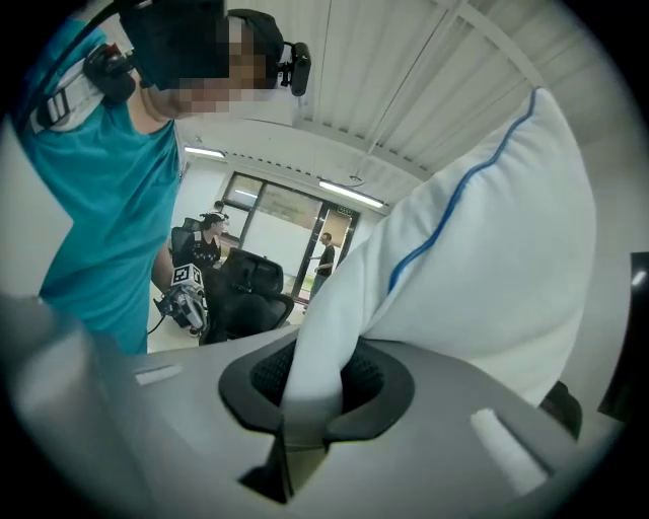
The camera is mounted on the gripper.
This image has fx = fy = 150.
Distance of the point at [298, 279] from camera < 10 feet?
No

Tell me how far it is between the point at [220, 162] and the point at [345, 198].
11.4 feet

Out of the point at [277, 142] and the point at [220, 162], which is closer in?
The point at [277, 142]

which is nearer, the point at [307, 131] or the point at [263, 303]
The point at [263, 303]

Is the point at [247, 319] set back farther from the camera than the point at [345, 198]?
No

